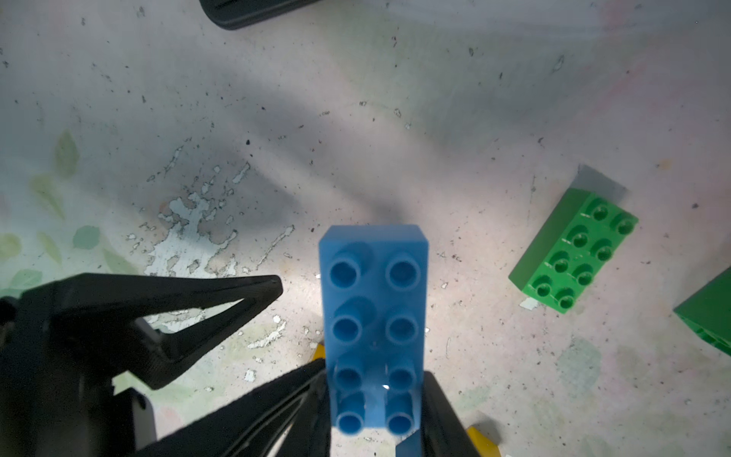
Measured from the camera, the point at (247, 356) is 21.0 centimetres away.
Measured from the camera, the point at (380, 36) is 14.6 centimetres away.
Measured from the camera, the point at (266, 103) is 16.0 centimetres away.
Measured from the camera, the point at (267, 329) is 20.2 centimetres away.
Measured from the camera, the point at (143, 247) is 19.1 centimetres away.
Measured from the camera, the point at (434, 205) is 16.9 centimetres away.
